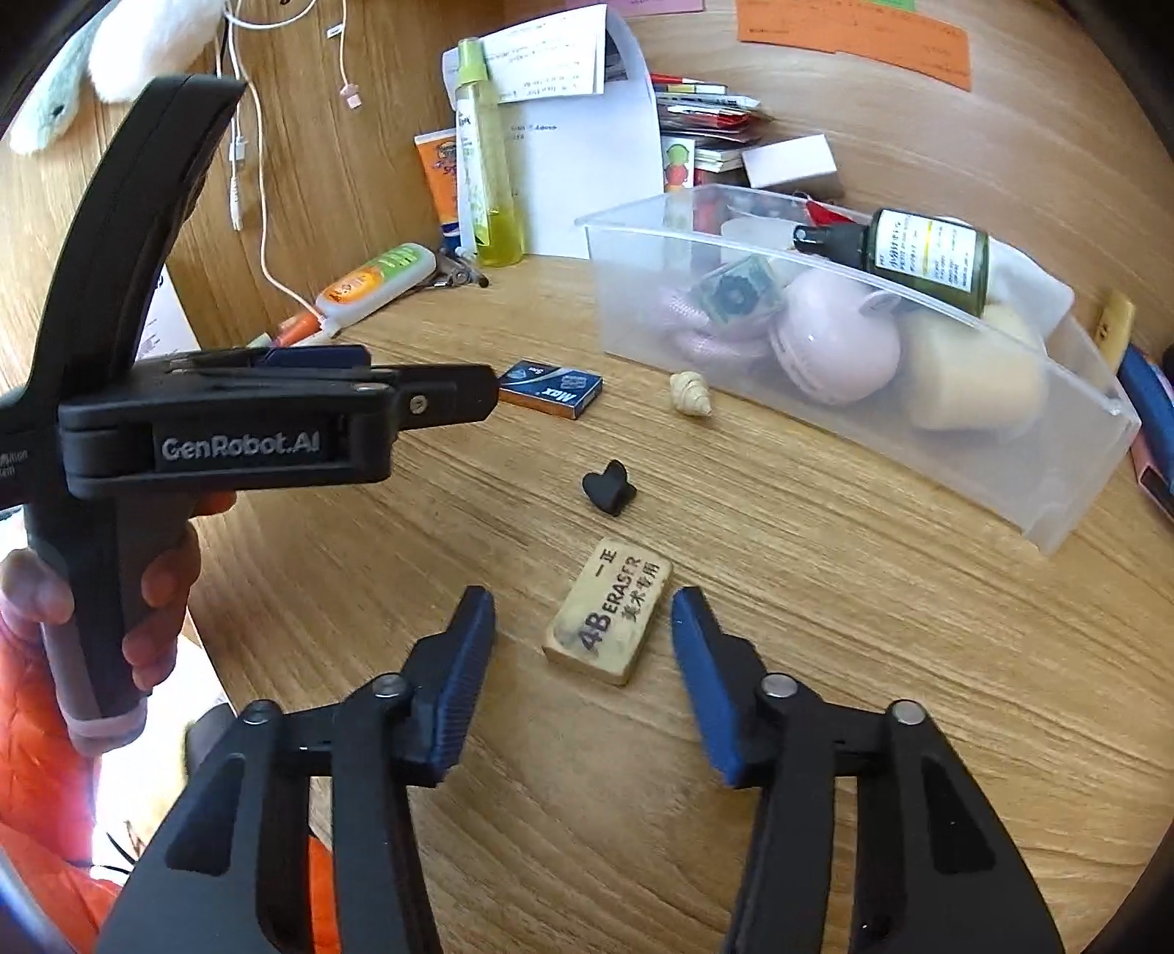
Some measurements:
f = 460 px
The way the green bottle must go, vertically in the frame, to land at the beige eraser is down.
Judged by distance to the camera, the seashell versus the beige eraser is farther.
Centring the green bottle horizontally in the photo means moving it to the left.
For the green bottle to get to the seashell, it must be dragged across the image to the left.
From the camera's view, relative to the beige eraser, the green bottle is on the right.
